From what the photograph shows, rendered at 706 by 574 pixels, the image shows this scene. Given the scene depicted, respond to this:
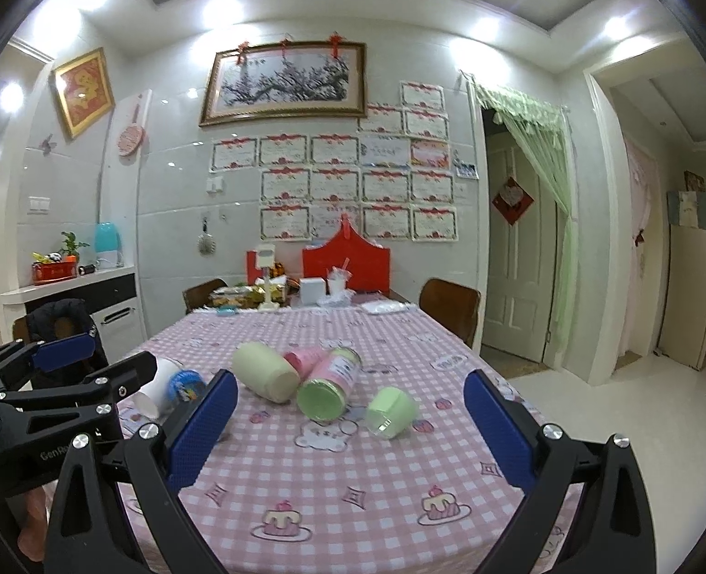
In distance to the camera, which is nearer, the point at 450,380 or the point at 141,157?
the point at 450,380

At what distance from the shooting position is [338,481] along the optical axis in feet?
0.813

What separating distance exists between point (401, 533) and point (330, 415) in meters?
0.194

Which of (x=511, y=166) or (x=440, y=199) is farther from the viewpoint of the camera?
(x=511, y=166)

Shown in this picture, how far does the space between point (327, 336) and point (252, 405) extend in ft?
1.126

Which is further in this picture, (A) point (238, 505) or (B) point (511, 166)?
(B) point (511, 166)

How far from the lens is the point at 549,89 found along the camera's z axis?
1448mm

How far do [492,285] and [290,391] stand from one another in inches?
93.35

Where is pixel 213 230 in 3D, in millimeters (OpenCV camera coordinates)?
(-758, -309, 1391)

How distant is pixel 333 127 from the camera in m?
1.374

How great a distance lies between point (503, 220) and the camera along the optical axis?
216.5 cm

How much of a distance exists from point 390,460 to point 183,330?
68.6cm

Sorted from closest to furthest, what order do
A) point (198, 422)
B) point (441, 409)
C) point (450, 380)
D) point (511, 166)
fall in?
1. point (198, 422)
2. point (441, 409)
3. point (450, 380)
4. point (511, 166)

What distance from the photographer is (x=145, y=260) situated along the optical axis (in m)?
1.362

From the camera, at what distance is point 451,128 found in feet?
4.706

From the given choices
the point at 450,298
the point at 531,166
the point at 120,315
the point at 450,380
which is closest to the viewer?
the point at 450,380

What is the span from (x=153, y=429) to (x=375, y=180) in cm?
152.2

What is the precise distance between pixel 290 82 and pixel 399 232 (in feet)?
3.541

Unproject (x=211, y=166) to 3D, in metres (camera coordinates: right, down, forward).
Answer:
(-0.782, -0.670, 1.333)

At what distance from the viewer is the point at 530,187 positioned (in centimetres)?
188.3

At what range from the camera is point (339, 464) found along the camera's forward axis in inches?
10.86

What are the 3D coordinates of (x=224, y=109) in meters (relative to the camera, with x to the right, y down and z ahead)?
(-0.732, -1.022, 1.270)

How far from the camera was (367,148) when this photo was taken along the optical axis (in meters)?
1.412
